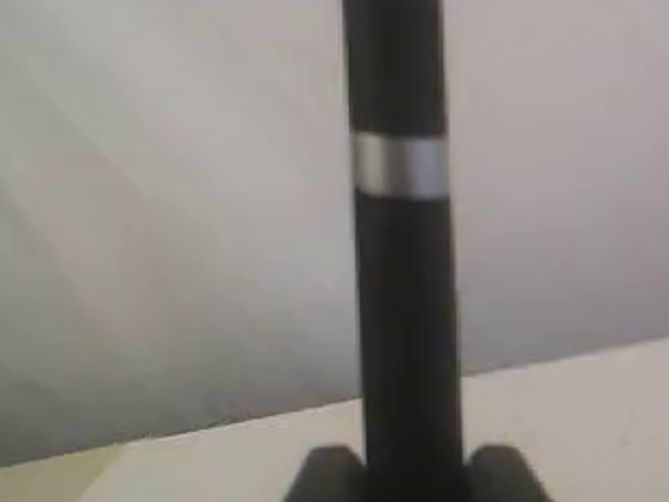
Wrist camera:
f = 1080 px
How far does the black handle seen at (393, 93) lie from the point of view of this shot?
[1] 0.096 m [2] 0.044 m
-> [1]
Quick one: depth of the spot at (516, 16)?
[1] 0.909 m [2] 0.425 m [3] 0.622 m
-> [3]
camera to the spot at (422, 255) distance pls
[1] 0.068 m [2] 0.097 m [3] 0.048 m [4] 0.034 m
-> [2]
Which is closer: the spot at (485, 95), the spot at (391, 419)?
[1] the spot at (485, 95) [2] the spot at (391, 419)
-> [2]
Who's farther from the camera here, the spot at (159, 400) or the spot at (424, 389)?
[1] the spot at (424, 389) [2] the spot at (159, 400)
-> [2]
